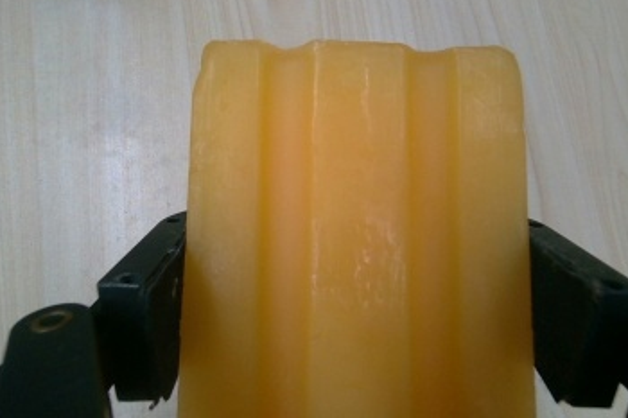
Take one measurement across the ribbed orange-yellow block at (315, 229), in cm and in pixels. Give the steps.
Physical span ≈ 6.7 cm
Edge pixels: (187, 229), (528, 229)
Span in pixels = 528 - 187 = 341 px
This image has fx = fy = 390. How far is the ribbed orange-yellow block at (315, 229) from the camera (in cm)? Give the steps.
Depth = focal length * physical span / span in pixels = 390 * 6.7 / 341 = 7.7 cm
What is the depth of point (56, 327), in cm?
6.0
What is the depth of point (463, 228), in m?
0.07
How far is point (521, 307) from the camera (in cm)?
7.5
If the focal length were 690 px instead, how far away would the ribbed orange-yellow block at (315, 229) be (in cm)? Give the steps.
Depth = focal length * physical span / span in pixels = 690 * 6.7 / 341 = 13.6 cm
